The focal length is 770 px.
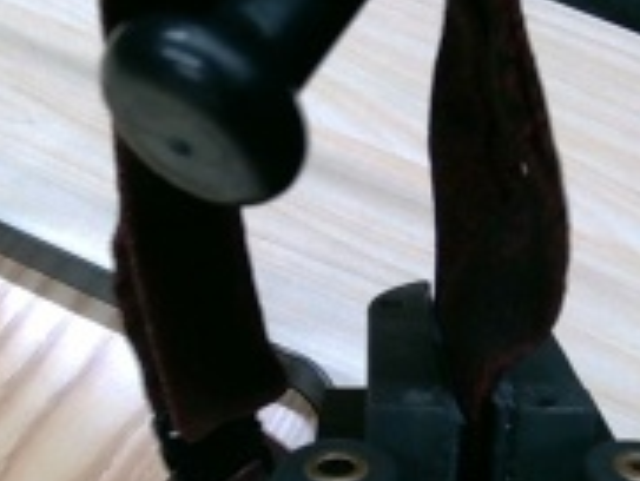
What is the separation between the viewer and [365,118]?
30.6cm

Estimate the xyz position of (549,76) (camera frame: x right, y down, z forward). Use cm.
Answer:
(10.0, -7.1, 33.1)

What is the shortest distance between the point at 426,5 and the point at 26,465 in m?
0.248

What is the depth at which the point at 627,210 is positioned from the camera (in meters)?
0.294

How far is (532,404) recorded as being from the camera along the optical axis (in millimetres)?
76

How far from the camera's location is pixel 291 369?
218 millimetres

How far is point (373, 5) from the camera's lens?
0.343m

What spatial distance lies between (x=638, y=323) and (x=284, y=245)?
0.422 ft

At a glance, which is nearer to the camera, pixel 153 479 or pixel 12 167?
pixel 153 479

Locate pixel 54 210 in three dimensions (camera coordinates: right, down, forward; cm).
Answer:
(-8.9, -1.0, 27.0)

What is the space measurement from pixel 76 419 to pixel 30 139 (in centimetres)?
11.3

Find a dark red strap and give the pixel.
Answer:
[496, 157]

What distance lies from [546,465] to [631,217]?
0.240 meters

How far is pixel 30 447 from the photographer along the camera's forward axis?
0.214m

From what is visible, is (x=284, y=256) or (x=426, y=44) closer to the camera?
(x=284, y=256)

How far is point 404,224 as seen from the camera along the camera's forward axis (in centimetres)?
27.9

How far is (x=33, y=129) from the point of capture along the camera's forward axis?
28.7 cm

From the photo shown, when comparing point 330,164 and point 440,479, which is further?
point 330,164
